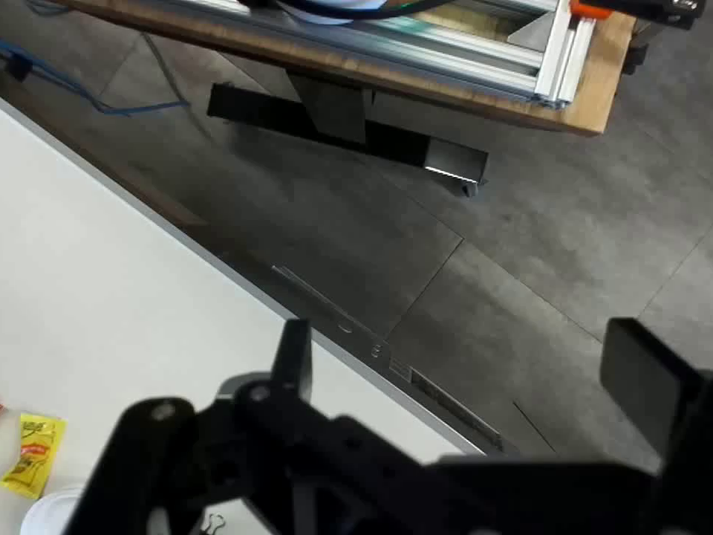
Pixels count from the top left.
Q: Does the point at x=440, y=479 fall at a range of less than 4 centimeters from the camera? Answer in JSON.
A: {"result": false}
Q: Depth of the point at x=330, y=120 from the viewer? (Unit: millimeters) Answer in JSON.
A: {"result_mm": 1028}
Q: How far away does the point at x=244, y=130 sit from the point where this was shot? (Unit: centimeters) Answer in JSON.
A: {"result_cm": 133.3}
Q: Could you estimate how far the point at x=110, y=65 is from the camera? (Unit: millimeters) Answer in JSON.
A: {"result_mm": 1357}
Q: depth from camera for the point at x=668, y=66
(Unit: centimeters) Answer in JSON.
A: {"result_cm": 127.1}
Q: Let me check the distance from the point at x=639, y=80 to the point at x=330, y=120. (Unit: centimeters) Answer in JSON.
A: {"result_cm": 77.0}
